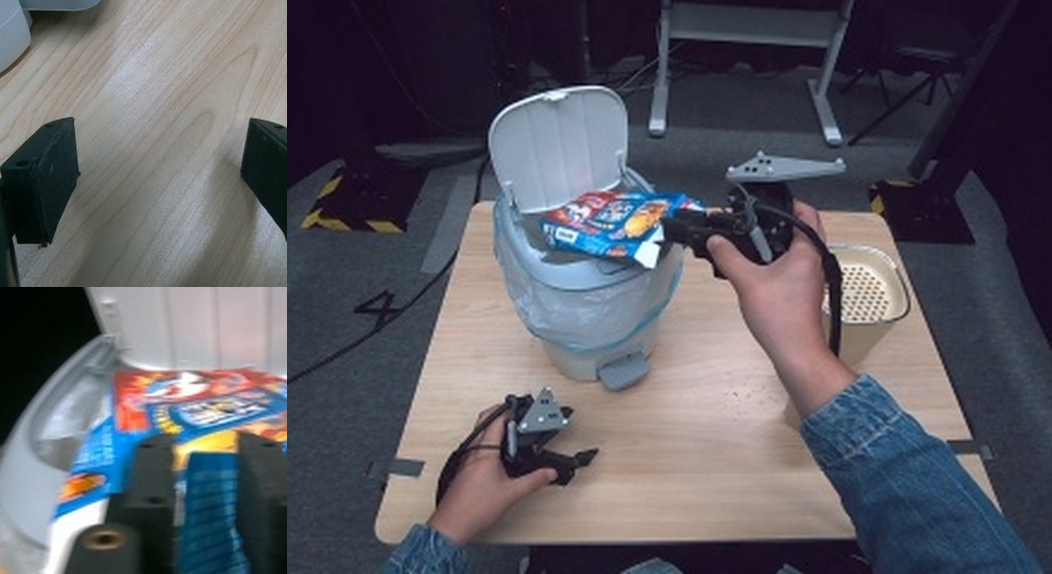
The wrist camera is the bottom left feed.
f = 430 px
Q1. Which would the camera see as farther away: the point at [283, 557] or the point at [32, 537]?
A1. the point at [32, 537]

Q2. For this image, determine the depth of the point at [38, 418]. Answer in cm.
A2. 25.4 cm

Q3. Judging by depth only, is the point at [83, 321] nearer to the viewer than the point at [181, 325]? Answer yes or no.
A3. no

Q4. Roughly how much farther back than the point at [274, 557] is the point at [220, 351]? Answer in cm.
A4. 20.4 cm

